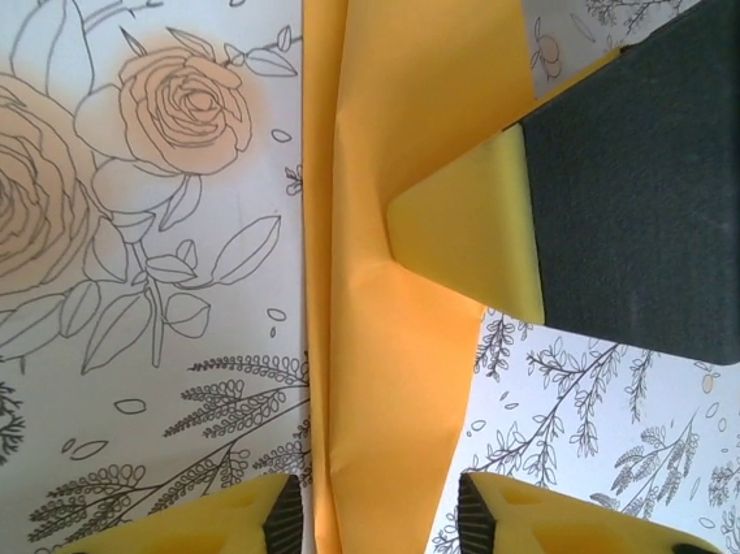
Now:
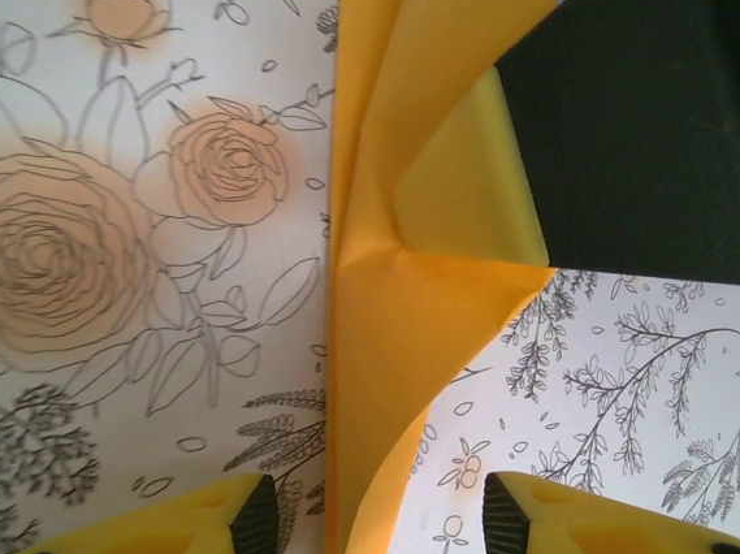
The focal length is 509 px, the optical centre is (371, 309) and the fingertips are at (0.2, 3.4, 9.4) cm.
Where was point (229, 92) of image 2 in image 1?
[191, 25]
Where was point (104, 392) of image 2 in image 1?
[33, 345]
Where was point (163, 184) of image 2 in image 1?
[110, 121]
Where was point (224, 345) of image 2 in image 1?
[171, 302]
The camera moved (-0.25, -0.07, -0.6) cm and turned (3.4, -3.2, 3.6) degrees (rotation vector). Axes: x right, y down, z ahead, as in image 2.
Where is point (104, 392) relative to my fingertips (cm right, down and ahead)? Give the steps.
In image 1: (33, 345)
Lens distortion: small
Corrected for the turn = (33, 345) rotated by (-3.4, 3.2, -3.6) degrees = (74, 394)
Disparity in x = 74 - 104 = -30 px
Pixels from centre = 74 - 371 = -297 px
Depth = (focal length * move right - pixels from centre * move ahead) / disparity = (509 * (-0.25) - (-297) * (-0.6)) / (-30) = (-127.25 - 178.2) / (-30) = -305.45 / (-30) = 10.2 cm
Right of the camera = (x - centre x) * depth / focal length = (104 - 371) * 10.2 / 509 = -5.4 cm
Down from the camera = (y - centre y) * depth / focal length = (392 - 309) * 10.2 / 509 = 1.7 cm
Offset = (right, down, depth) - fingertips = (-5.4, 1.7, 10.2) - (0.2, 3.4, 9.4) = (-5.6, -1.7, 0.8) cm
Between the fingers? no
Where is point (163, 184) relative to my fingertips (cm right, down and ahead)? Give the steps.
In image 1: (110, 121)
Lens distortion: small, but the parallax is too slight for a reliable depth
Estimated depth ~ 10.7 cm
Right of the camera = (x - centre x) * depth / focal length = (163 - 371) * 10.7 / 509 = -4.4 cm
Down from the camera = (y - centre y) * depth / focal length = (184 - 309) * 10.7 / 509 = -2.6 cm
Offset = (right, down, depth) - fingertips = (-4.4, -2.6, 10.7) - (0.2, 3.4, 9.4) = (-4.6, -6.0, 1.3) cm
Between the fingers? no
